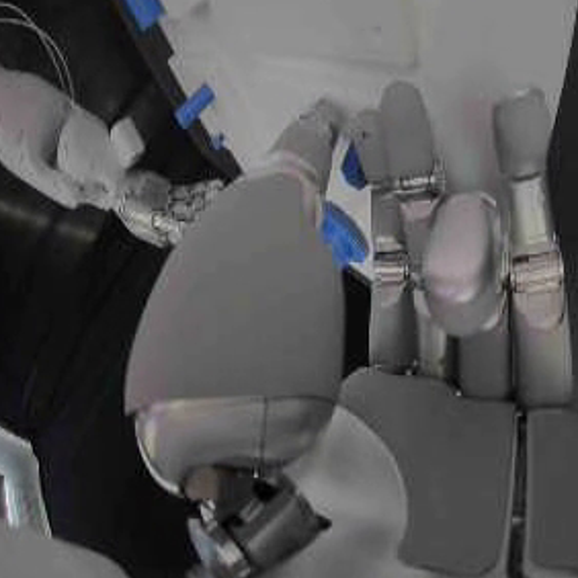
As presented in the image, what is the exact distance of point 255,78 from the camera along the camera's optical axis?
166 mm

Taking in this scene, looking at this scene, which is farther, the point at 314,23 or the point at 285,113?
the point at 285,113

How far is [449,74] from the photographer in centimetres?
7.6

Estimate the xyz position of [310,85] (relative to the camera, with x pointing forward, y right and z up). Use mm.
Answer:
(133, 8, 87)

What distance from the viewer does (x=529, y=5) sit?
0.039 metres

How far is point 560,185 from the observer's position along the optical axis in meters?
0.073

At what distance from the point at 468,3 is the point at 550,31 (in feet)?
0.090

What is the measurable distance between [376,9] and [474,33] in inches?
1.37

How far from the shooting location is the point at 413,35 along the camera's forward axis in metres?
0.073

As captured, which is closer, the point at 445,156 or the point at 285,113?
the point at 445,156

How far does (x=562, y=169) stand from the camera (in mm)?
67

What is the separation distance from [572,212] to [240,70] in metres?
0.211

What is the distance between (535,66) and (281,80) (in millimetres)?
136

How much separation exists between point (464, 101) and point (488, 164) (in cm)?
2.8

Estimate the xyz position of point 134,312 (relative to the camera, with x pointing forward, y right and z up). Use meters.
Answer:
(1.142, -0.665, -0.104)

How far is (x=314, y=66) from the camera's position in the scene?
121 mm

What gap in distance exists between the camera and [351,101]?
0.119 meters

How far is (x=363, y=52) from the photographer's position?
0.087 meters

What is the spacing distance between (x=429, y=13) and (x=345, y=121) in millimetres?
71

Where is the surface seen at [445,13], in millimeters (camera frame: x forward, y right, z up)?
(60, 47, 72)
